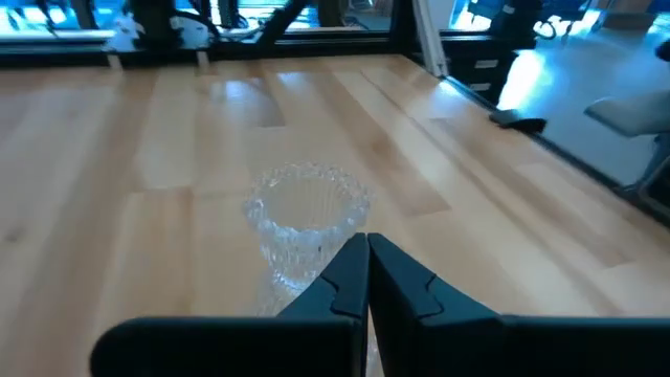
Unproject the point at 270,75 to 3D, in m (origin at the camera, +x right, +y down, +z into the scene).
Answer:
(-0.089, -0.154, 0.449)

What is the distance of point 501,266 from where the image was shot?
206mm

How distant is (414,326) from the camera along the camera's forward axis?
0.197ft

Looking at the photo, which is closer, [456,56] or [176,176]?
[176,176]

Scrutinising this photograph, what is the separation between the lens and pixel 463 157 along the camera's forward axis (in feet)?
1.009

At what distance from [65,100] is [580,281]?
49.0cm

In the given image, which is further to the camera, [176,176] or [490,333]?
[176,176]

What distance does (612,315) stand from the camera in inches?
7.13

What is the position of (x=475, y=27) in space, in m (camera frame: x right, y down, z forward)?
(0.262, -0.311, 0.636)

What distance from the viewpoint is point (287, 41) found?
0.512 metres

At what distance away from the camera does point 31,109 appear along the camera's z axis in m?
0.339

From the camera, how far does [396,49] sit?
1.825 ft

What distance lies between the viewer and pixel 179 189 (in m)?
0.250

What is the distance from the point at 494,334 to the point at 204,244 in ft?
0.652

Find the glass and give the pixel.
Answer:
(305,224)

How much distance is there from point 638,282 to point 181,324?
260mm

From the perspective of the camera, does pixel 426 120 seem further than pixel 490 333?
Yes

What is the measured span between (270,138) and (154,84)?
20.1 centimetres
